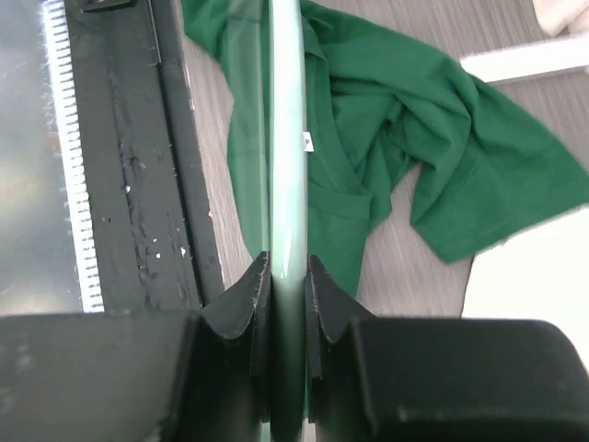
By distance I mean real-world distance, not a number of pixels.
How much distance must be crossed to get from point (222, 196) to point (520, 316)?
0.357m

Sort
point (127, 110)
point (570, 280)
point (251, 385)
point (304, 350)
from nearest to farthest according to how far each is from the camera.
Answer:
point (251, 385) < point (304, 350) < point (570, 280) < point (127, 110)

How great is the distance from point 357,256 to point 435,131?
150mm

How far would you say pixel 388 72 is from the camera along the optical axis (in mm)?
381

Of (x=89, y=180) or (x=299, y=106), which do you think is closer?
(x=299, y=106)

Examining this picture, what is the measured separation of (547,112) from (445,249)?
0.724 feet

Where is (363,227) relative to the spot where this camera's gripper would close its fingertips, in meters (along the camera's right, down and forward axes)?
(0.074, -0.010, 0.227)

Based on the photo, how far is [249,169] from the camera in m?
0.393

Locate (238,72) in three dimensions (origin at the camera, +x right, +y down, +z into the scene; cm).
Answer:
(-6.3, -16.4, 39.8)

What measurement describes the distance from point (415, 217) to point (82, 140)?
0.399 meters

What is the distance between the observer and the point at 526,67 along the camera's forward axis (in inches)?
16.64

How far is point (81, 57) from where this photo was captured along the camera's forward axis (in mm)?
439

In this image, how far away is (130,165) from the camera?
0.421 m

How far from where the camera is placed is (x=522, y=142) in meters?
0.391

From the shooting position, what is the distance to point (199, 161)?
43.1cm

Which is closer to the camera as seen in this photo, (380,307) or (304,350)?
(304,350)

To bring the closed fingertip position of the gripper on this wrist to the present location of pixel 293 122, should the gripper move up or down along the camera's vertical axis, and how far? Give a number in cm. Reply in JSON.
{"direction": "up", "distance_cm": 5.0}

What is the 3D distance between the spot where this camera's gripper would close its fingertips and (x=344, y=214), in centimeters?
22.9

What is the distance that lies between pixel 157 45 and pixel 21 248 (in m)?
0.290

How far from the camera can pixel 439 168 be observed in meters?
0.357

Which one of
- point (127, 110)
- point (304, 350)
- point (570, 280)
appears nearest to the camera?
point (304, 350)

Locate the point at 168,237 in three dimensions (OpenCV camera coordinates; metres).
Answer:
(-0.145, 0.019, 0.410)

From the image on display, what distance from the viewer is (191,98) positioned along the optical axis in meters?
0.435

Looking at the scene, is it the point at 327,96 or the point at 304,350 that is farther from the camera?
the point at 327,96

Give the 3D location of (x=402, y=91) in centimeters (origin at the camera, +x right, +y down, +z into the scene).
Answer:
(11.1, -13.5, 37.4)

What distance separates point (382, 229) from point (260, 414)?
34.5cm

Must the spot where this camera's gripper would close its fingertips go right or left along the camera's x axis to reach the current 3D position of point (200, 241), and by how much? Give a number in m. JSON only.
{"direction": "left", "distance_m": 0.107}
